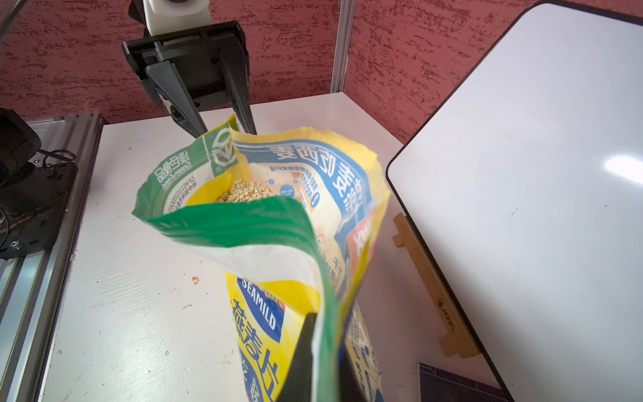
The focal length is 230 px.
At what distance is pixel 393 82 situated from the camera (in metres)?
0.625

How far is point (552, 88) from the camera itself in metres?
0.255

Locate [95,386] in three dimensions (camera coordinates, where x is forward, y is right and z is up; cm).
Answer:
(24.9, -24.5, -19.5)

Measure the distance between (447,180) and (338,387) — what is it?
13.38 inches

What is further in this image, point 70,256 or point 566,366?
point 70,256

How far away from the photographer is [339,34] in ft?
2.398

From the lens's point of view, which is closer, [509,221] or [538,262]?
[538,262]

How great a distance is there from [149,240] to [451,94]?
1.756 ft

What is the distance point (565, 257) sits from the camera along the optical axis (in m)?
0.219

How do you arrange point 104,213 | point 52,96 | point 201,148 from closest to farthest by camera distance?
1. point 201,148
2. point 104,213
3. point 52,96

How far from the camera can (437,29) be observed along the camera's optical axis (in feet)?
1.575

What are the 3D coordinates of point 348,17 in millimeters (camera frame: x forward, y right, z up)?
(699, 97, 518)

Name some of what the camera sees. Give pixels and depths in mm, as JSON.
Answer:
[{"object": "bare wooden stand", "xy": [431, 278], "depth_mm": 308}]

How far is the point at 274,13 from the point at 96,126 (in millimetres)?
537

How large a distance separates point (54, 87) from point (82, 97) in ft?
0.152

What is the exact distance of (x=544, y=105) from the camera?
257 millimetres

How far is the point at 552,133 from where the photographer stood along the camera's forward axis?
0.247m

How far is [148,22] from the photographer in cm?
19.3
